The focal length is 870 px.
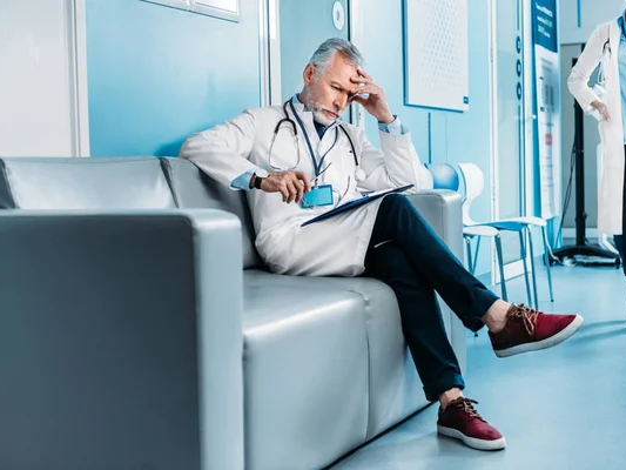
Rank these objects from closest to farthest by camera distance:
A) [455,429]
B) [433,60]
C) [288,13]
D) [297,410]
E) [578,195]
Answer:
1. [297,410]
2. [455,429]
3. [288,13]
4. [433,60]
5. [578,195]

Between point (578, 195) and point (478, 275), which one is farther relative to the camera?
point (578, 195)

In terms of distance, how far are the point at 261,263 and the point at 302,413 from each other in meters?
0.93

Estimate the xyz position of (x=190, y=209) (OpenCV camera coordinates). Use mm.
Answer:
(-233, -48, 1670)

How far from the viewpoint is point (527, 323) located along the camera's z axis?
2.32m

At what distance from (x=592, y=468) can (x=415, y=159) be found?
1.25 metres

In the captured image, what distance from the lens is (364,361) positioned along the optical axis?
7.44 feet

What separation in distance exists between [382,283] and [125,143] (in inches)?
35.4

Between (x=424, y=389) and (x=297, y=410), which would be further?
(x=424, y=389)

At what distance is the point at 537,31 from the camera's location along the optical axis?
6988 mm

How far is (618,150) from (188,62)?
2276 mm

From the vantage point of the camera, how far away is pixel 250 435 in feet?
5.90

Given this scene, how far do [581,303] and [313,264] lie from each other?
2648 millimetres

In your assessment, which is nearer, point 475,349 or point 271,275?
point 271,275

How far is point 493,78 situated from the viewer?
6005 millimetres

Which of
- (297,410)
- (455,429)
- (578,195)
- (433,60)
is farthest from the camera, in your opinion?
(578,195)

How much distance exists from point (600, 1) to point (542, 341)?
24.0 feet

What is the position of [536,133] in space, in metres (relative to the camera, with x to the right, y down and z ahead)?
(1.79, -0.81, 6.96)

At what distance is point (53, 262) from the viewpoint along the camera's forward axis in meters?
1.77

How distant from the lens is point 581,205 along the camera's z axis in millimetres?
6928

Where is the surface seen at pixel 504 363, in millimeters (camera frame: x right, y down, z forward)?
(736, 495, 3342)

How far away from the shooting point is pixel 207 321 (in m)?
1.63

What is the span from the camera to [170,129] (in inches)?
113
